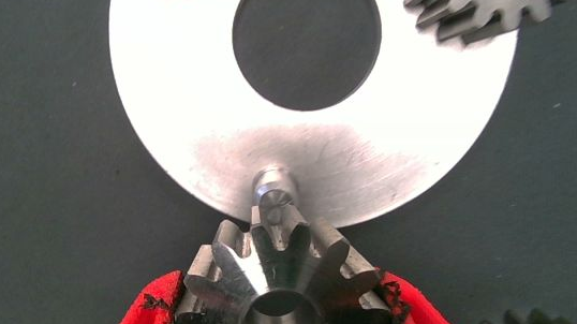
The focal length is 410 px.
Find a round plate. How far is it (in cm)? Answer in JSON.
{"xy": [360, 156], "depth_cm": 14.3}
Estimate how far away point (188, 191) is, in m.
0.157
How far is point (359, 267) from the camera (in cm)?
7.8
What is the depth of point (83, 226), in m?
0.165
